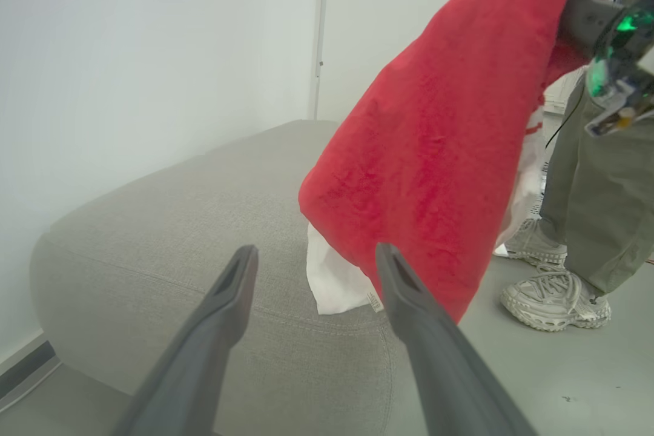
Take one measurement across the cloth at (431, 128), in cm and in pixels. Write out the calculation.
Physical span ≈ 11.1 cm
Opposite edges: (363, 96), (516, 168)
Span in the image = √((516 - 363)² + (168 - 96)²) = 169 px
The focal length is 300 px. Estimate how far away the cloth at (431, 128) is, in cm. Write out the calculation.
Distance from the camera = focal length × physical span / span in the image = 300 × 11.1 / 169 = 19.7 cm
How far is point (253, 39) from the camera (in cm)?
98.9
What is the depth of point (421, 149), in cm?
19.8
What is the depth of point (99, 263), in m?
0.362
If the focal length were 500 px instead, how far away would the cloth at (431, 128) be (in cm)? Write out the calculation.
Distance from the camera = focal length × physical span / span in the image = 500 × 11.1 / 169 = 32.8 cm
